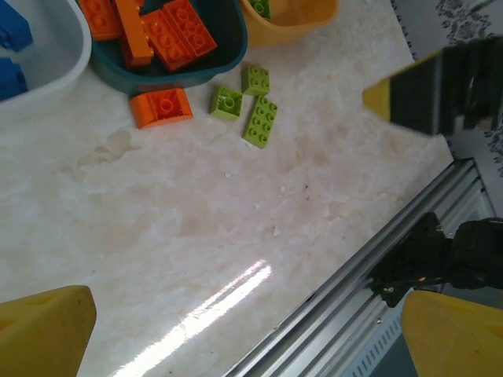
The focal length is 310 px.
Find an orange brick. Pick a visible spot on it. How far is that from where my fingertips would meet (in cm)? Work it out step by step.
Where the fingertips would meet: at (248, 303), depth: about 9.4 cm
Orange brick: at (159, 107), depth: about 32.5 cm
Forward = object depth - fingertip depth = 32.5 - 9.4 = 23.1 cm
Right of the fingertips: about -9.2 cm
Down from the fingertips: about -12.2 cm
Straight-line distance = sqrt(forward^2 + right^2 + down^2) = sqrt(23.1^2 + (-9.2)^2 + (-12.2)^2) = 27.7 cm
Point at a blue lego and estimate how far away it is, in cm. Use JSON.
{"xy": [16, 37], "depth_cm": 26.3}
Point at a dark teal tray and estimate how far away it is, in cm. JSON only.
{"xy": [221, 16], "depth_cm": 34.8}
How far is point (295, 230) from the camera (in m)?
0.417
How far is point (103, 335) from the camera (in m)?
0.292
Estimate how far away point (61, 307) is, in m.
0.079
